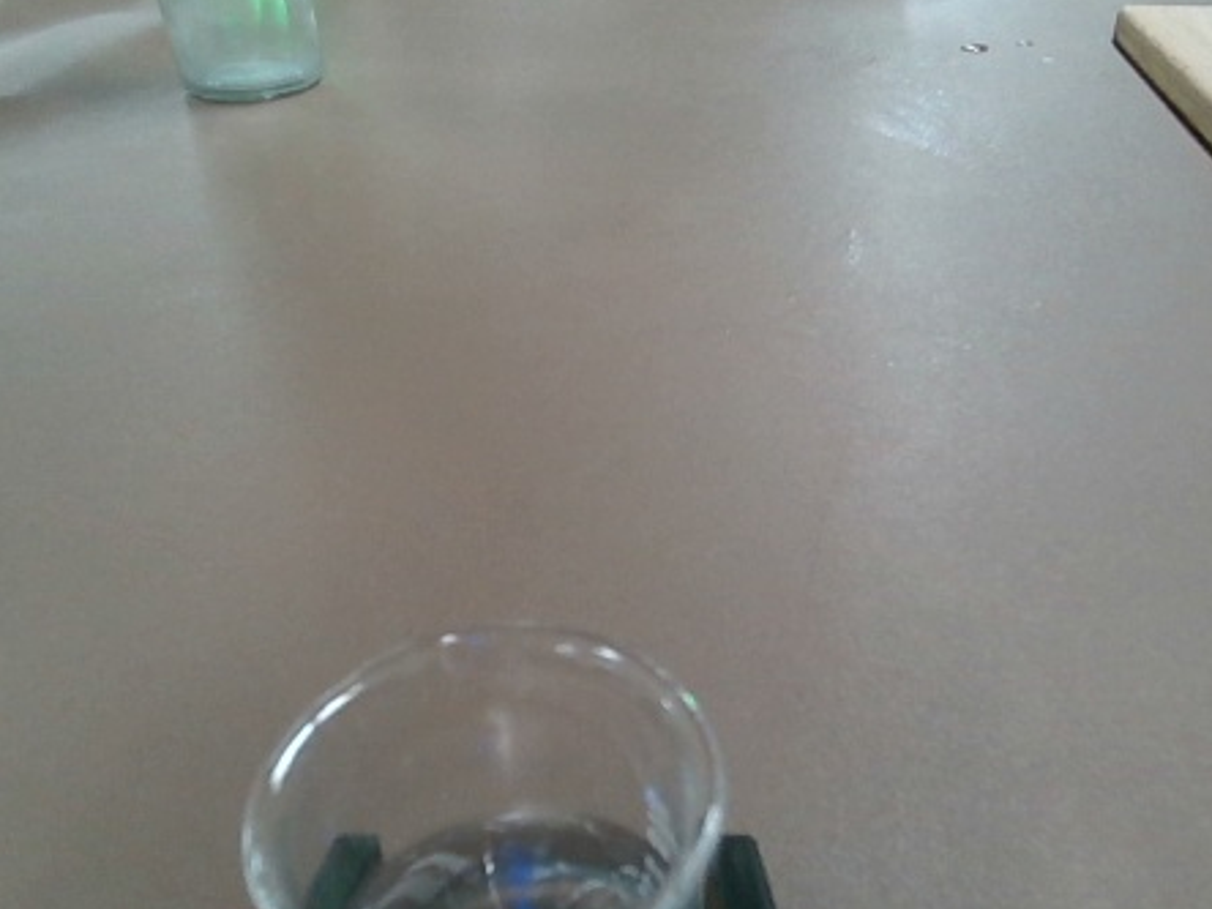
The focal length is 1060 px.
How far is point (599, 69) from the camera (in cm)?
54.4
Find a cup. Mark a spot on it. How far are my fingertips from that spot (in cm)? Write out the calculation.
Where the fingertips would meet: at (545, 894), depth ≈ 16.4 cm
Cup: at (484, 825), depth ≈ 17.0 cm
Ahead = object depth - fingertip depth = 17.0 - 16.4 = 0.6 cm
Right of the fingertips ≈ -1.0 cm
Down from the fingertips ≈ -0.9 cm
Straight-line distance = √(ahead² + right² + down²) = √(0.6² + (-1.0)² + (-0.9)²) = 1.5 cm
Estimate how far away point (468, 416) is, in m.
0.278
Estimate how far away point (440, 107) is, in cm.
49.8
